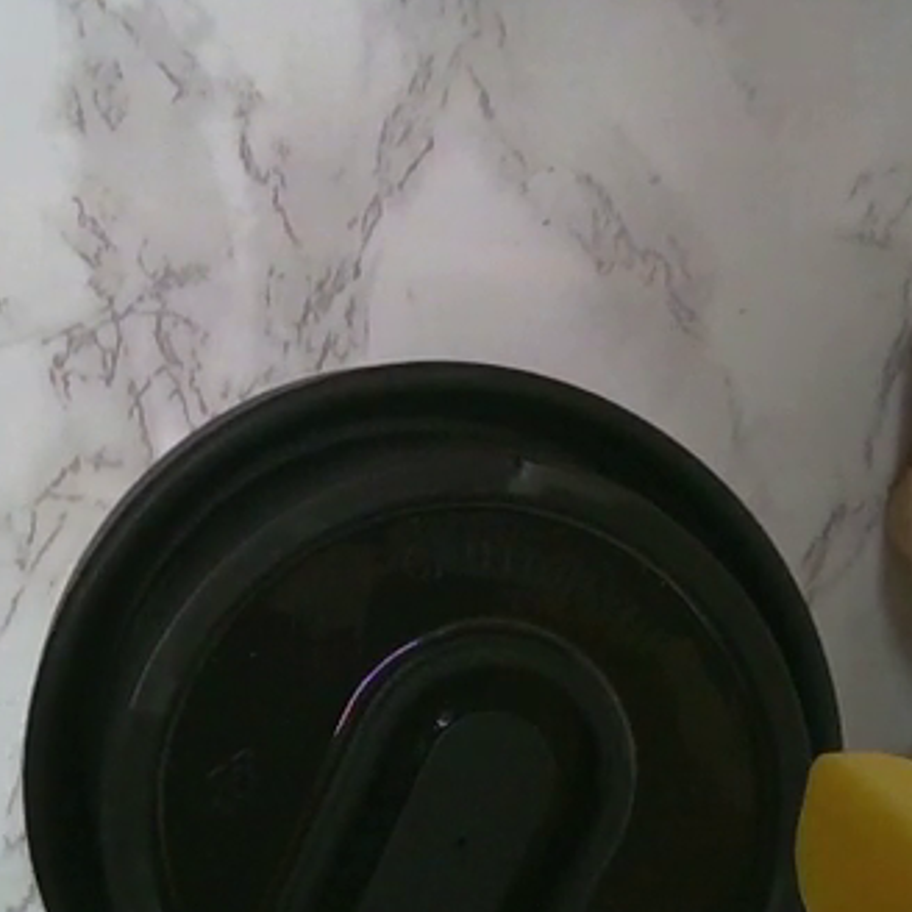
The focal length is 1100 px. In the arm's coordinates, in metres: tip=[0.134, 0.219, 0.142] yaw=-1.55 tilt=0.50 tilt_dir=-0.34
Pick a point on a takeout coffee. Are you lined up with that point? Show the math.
Takeout coffee: pixel (432, 704)
Where the gripper would land: (346, 757)
Gap right in the picture ≈ 0.008 m
Gap up in the picture ≈ 0.005 m
Picture right, in the arm's axes = (cos(yaw), sin(yaw)) = (cos(-1.55), sin(-1.55)) = (0.021, -1.000)
Picture up, in the arm's axes = (-sin(yaw), cos(yaw)) = (1.000, 0.021)
Move = gap right × picture right + gap up × picture up = 0.008 × (0.021, -1.000) + 0.005 × (1.000, 0.021) = (0.005, -0.008) m
Target = tip + move = (0.134, 0.219) + (0.005, -0.008) = (0.139, 0.211) m
Distance to move = √(0.005² + (-0.008)²) = 0.009 m
Lined up (within 0.02 m)? 0.009 < 0.02, so yes
